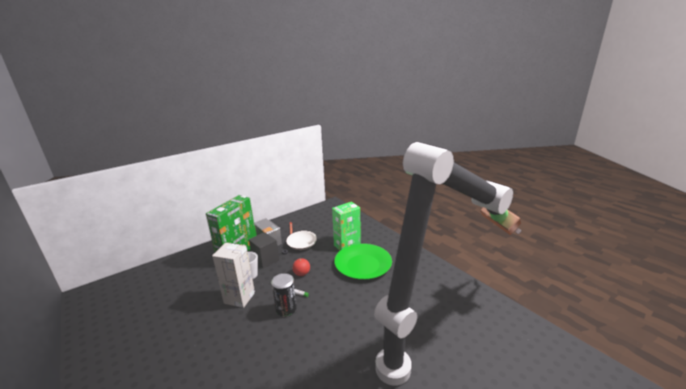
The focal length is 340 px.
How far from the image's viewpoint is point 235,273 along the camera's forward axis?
1058mm

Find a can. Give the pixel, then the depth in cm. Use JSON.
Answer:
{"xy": [284, 295], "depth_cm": 103.4}

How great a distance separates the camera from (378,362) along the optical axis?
87.8cm

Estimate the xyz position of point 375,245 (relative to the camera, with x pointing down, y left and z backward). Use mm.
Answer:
(204, -130, -1366)

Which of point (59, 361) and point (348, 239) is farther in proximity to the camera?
point (348, 239)

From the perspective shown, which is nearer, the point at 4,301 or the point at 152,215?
the point at 4,301

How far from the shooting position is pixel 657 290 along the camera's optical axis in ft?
6.619

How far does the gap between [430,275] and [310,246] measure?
478 mm

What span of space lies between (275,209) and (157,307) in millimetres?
761

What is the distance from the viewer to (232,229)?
129.1 centimetres

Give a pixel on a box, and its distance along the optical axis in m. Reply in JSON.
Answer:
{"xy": [264, 249], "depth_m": 1.275}

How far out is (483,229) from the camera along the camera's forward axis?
105.24 inches

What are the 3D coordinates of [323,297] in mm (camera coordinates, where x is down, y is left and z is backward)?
(342, 64, -1149)

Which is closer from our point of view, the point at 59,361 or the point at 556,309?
the point at 59,361

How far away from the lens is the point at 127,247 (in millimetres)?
1413

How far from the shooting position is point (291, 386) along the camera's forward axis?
86.3 centimetres

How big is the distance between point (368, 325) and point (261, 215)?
2.986ft

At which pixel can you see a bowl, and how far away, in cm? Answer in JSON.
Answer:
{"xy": [302, 240], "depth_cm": 145.6}

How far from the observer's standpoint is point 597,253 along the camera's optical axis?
2357 mm

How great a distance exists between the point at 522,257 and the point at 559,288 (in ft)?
1.072
